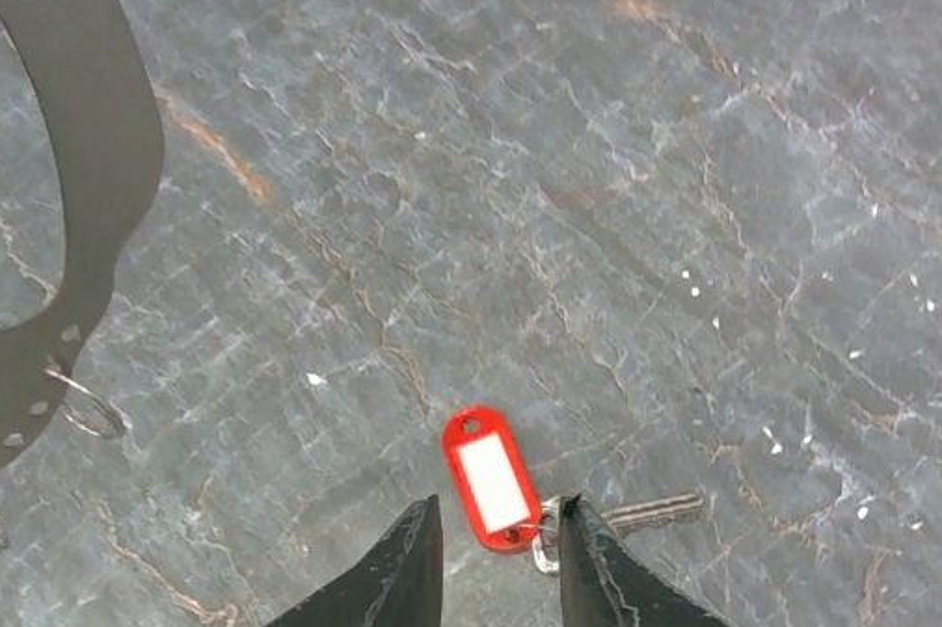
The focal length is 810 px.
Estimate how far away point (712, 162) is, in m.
0.293
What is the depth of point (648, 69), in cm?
31.1
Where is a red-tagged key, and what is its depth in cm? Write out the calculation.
Position in the image: (497, 495)
Edge pixels: (465, 409), (519, 550)
Span in the image = sqrt((519 - 465)**2 + (550 - 409)**2) = 151 px
Real span ~ 4.8 cm
Distance = focal length * real span / span in the image = 810 * 4.8 / 151 = 25.7 cm
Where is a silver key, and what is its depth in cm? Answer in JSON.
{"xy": [658, 514], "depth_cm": 24.5}
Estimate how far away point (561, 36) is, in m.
0.321
